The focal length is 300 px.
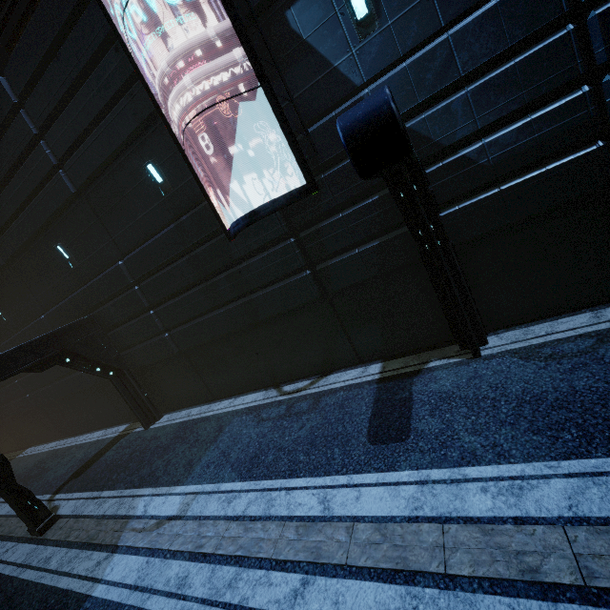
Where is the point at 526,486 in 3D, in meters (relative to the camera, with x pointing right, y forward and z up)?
(2.78, 3.83, -2.28)

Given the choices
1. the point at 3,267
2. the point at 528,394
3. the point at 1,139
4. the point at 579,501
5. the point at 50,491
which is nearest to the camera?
the point at 579,501

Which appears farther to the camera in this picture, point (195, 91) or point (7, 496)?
point (7, 496)

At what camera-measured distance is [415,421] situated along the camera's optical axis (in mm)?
5723

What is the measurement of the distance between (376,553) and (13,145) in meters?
14.2

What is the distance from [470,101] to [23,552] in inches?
585

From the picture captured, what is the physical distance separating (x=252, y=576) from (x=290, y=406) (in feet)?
13.6

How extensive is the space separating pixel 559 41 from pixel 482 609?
25.6ft

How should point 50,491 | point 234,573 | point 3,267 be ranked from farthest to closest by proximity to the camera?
1. point 3,267
2. point 50,491
3. point 234,573

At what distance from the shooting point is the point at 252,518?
216 inches

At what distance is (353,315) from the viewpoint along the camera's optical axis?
26.8ft

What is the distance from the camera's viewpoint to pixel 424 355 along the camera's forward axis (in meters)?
7.62

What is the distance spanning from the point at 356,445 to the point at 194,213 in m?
7.05

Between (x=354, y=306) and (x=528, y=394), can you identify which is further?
(x=354, y=306)

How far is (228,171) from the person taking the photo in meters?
7.80

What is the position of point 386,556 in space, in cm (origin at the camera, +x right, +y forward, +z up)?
(103, 384, -316)

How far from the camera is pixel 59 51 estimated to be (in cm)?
787

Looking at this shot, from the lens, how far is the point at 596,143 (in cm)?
522

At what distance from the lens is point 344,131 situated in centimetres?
316

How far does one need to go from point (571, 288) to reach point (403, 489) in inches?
211

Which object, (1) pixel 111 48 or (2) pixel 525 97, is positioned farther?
(1) pixel 111 48

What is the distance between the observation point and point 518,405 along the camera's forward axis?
4.98 metres

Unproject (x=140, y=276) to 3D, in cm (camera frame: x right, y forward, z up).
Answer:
(-540, 1002, 92)
